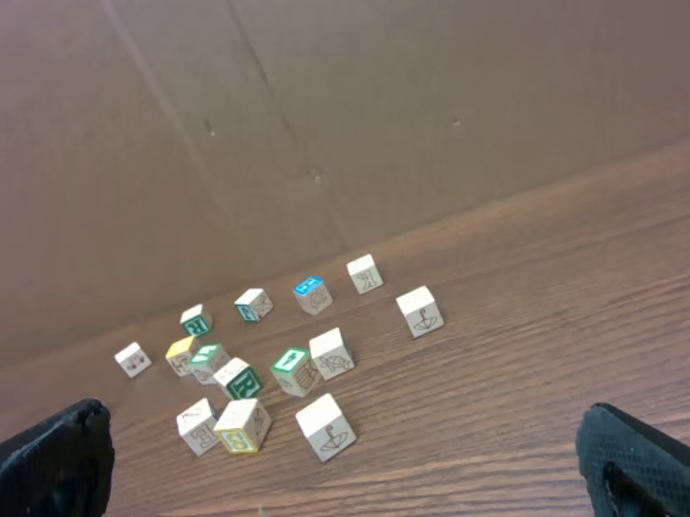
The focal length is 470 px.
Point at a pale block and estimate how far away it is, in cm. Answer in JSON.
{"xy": [329, 435], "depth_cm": 33.3}
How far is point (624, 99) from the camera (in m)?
0.52
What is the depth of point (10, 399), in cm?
70.8
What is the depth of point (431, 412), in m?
0.34
